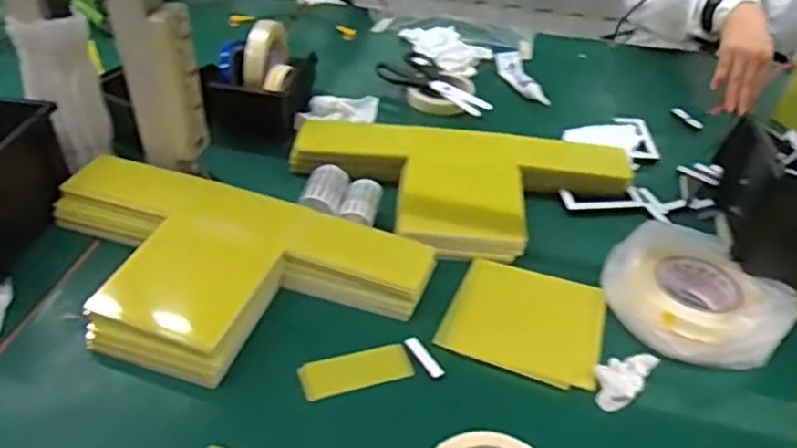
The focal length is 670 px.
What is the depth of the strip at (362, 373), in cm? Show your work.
Opposite edges: (301, 386), (409, 358)
Real size ≈ 10.8 cm
Apparent size = √((409 - 301)² + (386 - 358)²) = 112 px
Distance = focal length × real size / apparent size = 670 × 10.8 / 112 = 64.6 cm
